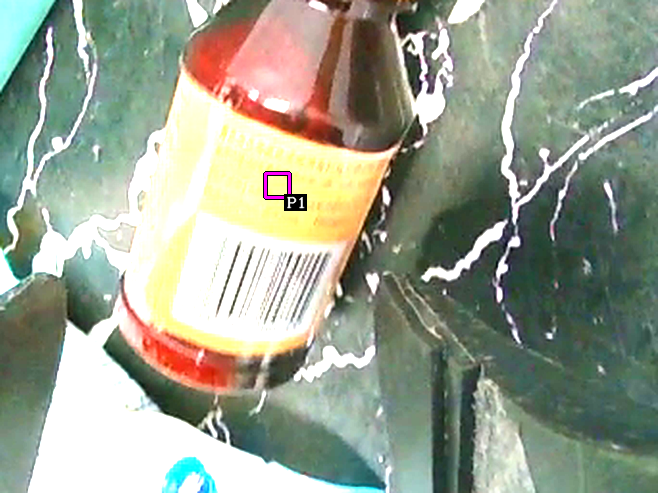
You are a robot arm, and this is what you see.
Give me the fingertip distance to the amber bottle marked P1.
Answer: 3.0 cm
